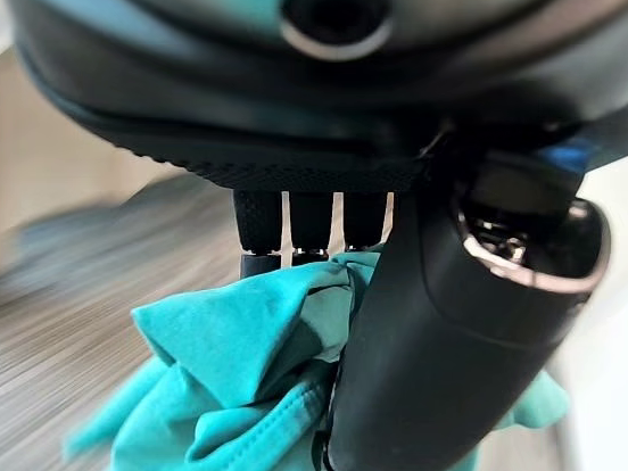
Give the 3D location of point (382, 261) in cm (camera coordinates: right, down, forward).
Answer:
(1.5, 0.6, 7.4)

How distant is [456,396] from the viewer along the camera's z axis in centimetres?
6.2

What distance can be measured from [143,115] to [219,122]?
11 millimetres

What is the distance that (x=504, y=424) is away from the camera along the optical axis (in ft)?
0.341

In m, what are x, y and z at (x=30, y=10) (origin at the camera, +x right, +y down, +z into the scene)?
(-0.035, -0.028, 0.046)

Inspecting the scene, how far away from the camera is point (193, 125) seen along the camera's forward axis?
0.181 feet

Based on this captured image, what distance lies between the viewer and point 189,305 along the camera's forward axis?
9.9 centimetres

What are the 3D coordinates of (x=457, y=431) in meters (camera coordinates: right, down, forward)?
(0.030, 0.041, 0.068)

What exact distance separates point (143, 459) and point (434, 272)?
10.3cm

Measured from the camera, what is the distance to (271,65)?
4.6 cm

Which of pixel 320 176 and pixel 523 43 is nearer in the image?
pixel 523 43

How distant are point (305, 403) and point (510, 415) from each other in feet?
0.213

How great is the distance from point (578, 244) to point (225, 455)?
9.5 cm

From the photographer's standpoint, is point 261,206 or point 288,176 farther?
point 261,206

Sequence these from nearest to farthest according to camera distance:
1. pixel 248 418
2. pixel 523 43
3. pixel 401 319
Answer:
pixel 523 43
pixel 401 319
pixel 248 418

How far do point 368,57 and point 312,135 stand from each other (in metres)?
0.014

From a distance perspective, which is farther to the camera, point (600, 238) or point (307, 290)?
point (307, 290)

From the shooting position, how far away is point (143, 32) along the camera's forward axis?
0.045m

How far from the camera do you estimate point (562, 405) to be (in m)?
0.101

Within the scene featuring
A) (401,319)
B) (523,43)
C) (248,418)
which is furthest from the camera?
(248,418)

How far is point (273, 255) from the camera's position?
13.4 centimetres

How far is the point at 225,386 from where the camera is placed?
0.094 metres

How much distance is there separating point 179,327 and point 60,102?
6.2 cm
